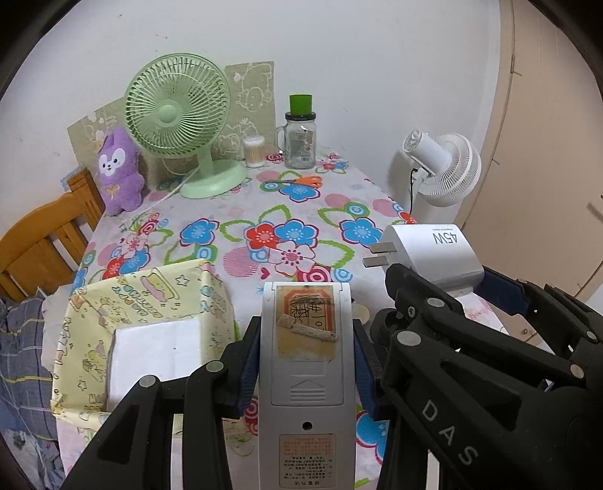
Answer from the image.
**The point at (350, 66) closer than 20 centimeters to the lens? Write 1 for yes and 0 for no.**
0

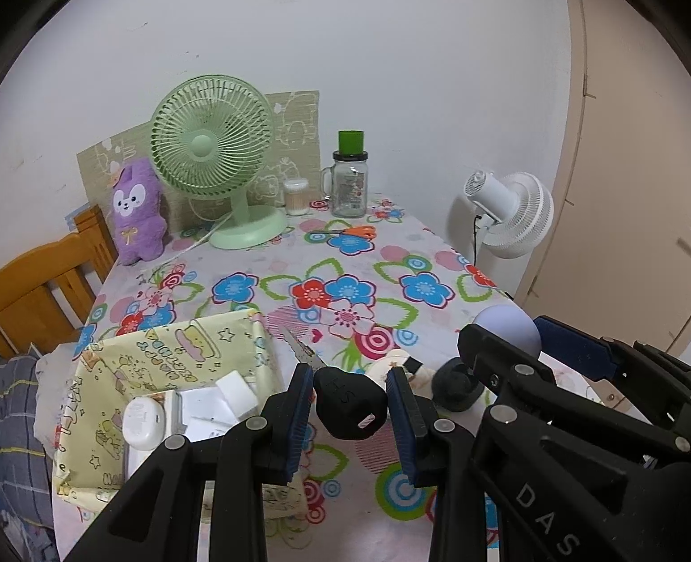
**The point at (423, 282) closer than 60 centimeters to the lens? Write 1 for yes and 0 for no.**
1

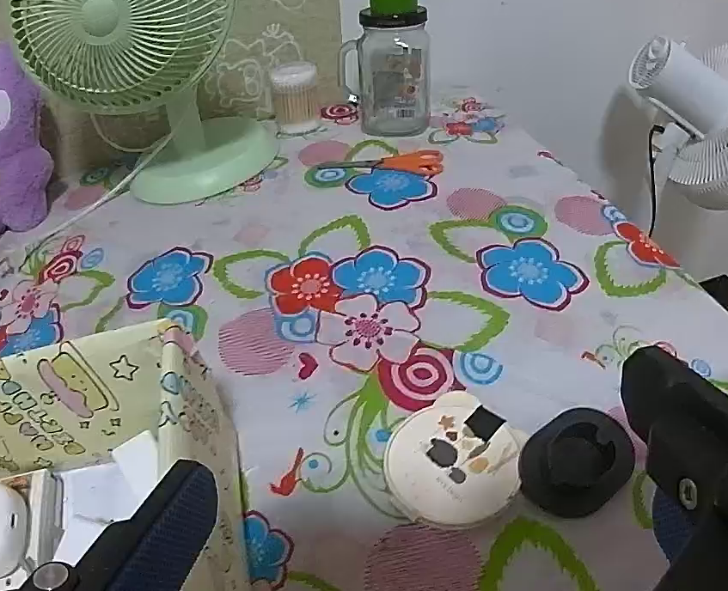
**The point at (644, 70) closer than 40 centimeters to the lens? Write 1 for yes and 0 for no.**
0

